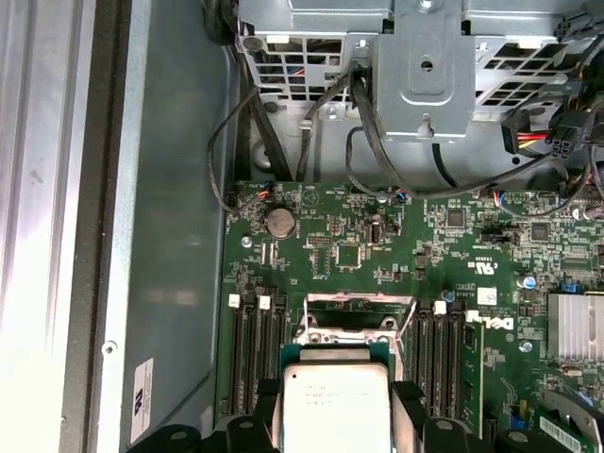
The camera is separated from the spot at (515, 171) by 9.7 inches.
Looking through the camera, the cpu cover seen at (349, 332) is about 9.8 inches away.
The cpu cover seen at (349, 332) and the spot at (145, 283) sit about 5.6 inches from each other.
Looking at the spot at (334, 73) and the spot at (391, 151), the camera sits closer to the spot at (334, 73).
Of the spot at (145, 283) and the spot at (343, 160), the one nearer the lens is the spot at (145, 283).
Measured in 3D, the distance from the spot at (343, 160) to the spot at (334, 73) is 2.7 inches.
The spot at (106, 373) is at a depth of 4.6 inches.
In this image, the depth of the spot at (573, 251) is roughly 10.0 inches.
